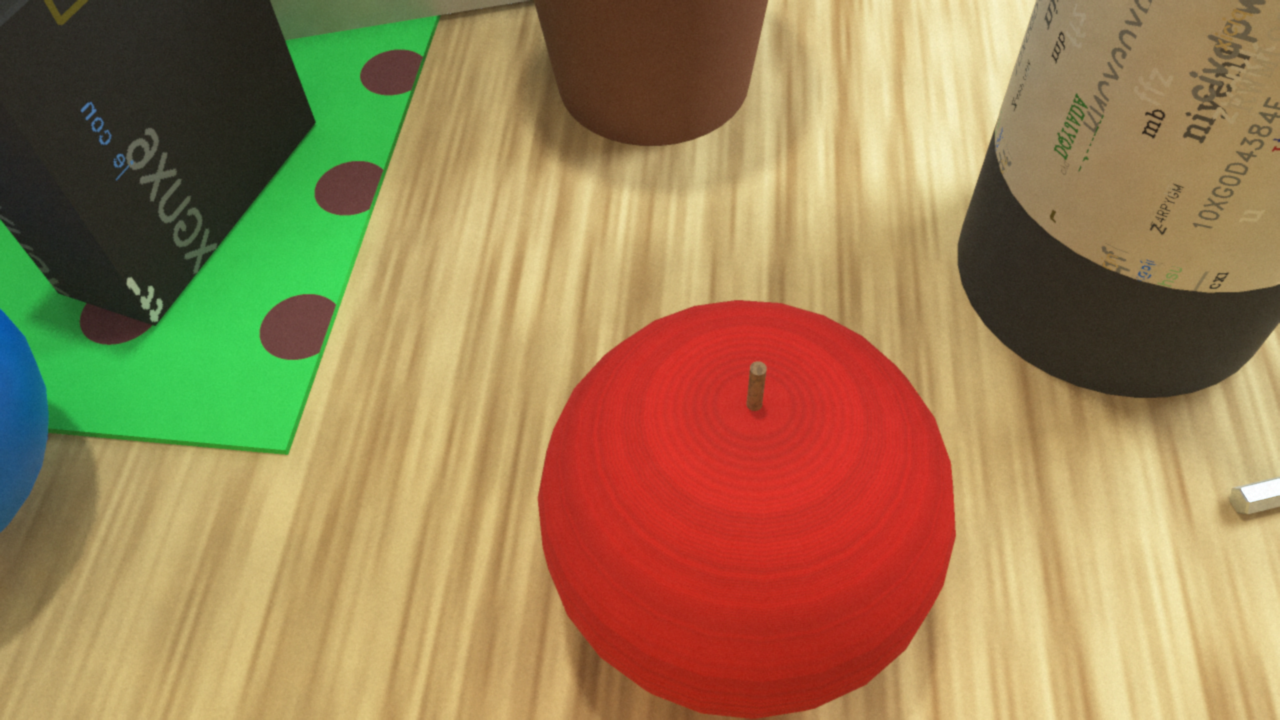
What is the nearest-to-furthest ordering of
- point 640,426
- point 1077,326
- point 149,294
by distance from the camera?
point 640,426 → point 1077,326 → point 149,294

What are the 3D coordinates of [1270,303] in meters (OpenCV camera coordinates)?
(0.131, -0.012, 0.222)

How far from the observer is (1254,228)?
198 millimetres

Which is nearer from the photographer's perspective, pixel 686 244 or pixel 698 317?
pixel 698 317

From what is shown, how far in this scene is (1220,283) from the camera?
21.2 centimetres

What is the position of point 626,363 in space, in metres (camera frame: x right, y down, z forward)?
(-0.002, 0.001, 0.181)

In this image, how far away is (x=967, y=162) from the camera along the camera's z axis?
29.1cm

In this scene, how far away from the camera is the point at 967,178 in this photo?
0.945 feet

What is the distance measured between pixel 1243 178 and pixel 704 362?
103mm

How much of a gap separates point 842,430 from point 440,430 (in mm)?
113

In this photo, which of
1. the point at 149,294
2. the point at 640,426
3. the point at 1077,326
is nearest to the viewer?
the point at 640,426

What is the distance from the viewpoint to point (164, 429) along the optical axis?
0.248 m

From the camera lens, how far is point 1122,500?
9.17 inches

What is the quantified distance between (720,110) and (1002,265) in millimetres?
93

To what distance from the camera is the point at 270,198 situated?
0.289 metres

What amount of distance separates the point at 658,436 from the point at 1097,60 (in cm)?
10.6

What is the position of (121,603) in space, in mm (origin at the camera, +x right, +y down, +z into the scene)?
(-110, 52, 226)

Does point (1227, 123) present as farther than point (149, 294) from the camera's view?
No

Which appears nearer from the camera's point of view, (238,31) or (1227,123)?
(1227,123)

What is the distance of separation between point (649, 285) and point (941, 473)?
11.1cm

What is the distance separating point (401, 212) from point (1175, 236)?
0.187m

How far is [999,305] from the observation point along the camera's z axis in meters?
0.251

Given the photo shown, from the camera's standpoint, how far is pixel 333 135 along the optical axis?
0.990 feet
